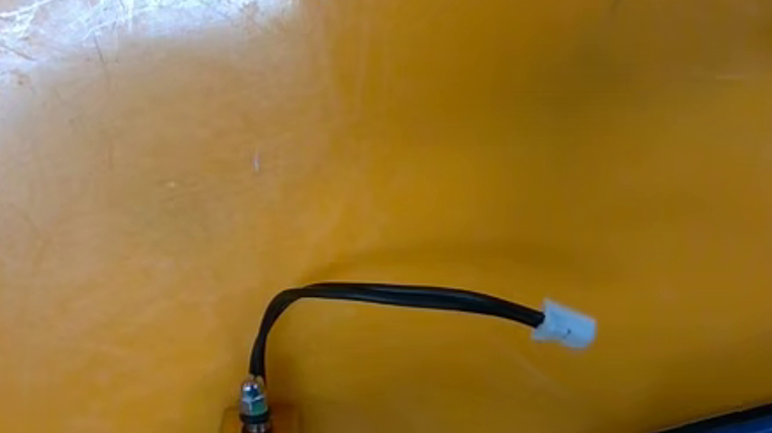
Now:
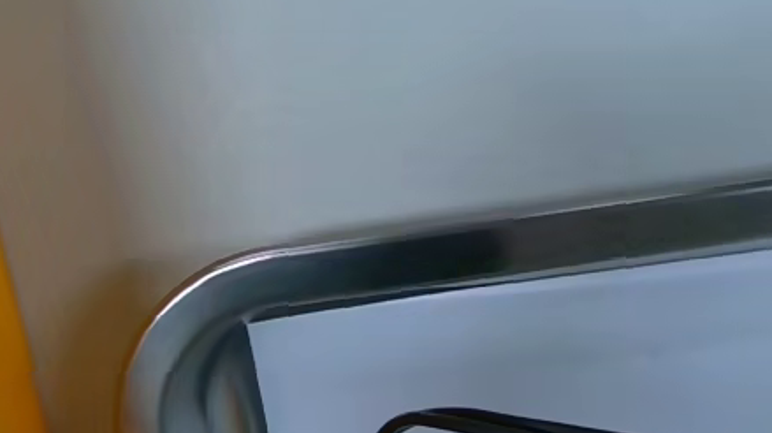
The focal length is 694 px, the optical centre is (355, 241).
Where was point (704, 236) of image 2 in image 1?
out of view
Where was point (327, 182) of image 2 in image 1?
out of view
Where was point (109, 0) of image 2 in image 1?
out of view
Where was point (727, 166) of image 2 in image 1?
out of view
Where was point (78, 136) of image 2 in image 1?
out of view
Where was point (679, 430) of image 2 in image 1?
out of view
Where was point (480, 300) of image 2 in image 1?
out of view
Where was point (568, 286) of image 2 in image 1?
out of view
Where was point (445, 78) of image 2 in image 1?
out of view
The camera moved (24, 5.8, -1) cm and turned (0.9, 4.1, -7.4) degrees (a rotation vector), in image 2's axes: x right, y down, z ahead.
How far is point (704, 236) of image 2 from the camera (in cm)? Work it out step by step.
In image 1: out of view, so can't triangulate
Estimated depth ~ 13.7 cm
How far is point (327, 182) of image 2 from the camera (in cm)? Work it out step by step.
In image 1: out of view, so can't triangulate
Estimated depth ~ 16.2 cm
